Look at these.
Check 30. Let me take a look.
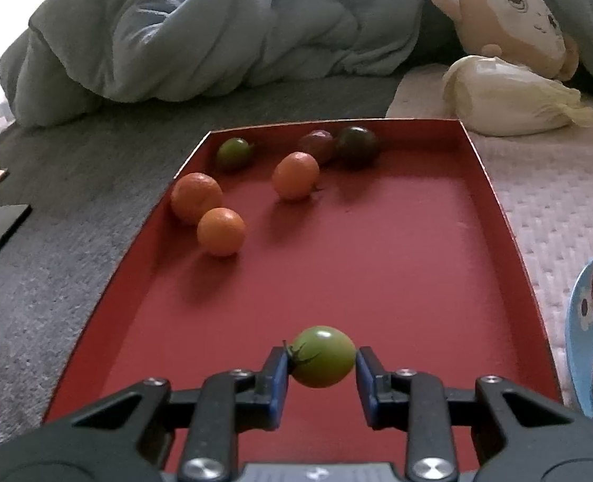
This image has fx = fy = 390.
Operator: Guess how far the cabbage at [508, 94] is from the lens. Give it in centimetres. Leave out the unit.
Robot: 33
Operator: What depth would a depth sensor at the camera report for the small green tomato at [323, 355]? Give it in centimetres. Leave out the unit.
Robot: 14
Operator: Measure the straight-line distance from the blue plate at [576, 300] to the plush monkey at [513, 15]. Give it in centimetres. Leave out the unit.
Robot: 39
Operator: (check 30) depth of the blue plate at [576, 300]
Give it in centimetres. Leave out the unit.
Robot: 18
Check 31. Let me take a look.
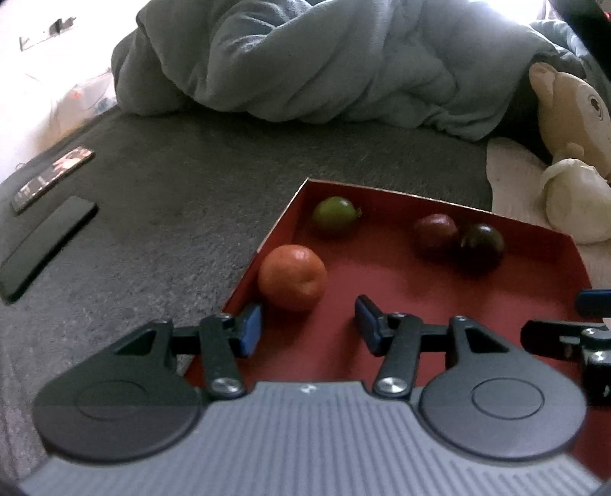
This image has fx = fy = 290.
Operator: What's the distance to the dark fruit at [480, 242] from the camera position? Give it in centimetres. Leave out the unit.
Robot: 17
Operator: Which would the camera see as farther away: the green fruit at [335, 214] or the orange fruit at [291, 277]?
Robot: green fruit
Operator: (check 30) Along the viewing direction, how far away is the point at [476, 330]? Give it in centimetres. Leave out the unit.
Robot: 20
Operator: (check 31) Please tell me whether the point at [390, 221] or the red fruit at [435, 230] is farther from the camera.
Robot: point at [390, 221]
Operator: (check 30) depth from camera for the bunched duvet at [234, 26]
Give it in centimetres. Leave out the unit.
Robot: 42
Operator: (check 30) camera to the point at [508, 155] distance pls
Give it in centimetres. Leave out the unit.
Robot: 33
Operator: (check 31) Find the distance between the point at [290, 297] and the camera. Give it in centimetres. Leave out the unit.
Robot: 14
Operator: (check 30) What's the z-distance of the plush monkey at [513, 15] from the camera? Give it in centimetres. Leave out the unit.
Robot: 38
